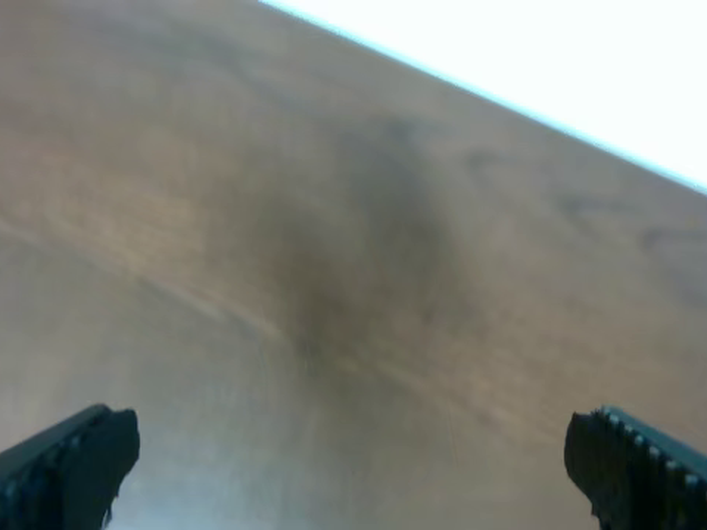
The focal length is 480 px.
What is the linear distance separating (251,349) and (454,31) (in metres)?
0.375

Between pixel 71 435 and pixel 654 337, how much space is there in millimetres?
508

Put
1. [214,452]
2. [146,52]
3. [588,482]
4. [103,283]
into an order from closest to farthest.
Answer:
[588,482] → [214,452] → [103,283] → [146,52]

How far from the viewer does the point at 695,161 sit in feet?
1.704

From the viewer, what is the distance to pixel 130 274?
15.32 inches

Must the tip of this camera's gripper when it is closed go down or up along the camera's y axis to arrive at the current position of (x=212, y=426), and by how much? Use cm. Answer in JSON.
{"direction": "down", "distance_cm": 8.7}

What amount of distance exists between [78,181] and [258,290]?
183mm

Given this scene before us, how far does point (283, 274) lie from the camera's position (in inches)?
16.25

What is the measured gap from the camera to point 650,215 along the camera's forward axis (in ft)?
1.690

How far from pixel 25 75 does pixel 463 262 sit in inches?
17.43

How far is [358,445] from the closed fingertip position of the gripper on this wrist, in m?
0.295

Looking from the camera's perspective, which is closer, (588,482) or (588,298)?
(588,482)

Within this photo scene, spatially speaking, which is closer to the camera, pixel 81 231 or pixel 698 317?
pixel 81 231

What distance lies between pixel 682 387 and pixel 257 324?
39.6 centimetres

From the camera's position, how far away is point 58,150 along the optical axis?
419 mm

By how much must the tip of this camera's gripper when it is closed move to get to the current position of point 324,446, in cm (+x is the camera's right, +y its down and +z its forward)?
(-2.2, 10.5, 27.1)

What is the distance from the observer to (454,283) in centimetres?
44.0

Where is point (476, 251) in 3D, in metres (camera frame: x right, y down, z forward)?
(0.117, -0.013, 0.457)

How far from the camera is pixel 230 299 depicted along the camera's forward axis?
1.301 ft

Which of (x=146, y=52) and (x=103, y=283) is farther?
(x=146, y=52)

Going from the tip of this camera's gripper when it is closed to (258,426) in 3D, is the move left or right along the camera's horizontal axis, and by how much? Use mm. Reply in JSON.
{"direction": "left", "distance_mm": 72}

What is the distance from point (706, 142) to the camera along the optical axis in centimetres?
49.4

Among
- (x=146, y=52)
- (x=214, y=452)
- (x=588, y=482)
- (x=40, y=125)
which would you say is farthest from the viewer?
(x=146, y=52)

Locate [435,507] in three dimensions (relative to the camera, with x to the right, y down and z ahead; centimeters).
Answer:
(6.2, 18.5, 36.3)

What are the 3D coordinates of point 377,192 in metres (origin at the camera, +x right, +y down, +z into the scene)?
(0.023, -0.070, 0.462)

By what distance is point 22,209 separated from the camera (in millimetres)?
394

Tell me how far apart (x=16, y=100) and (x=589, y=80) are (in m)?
0.549
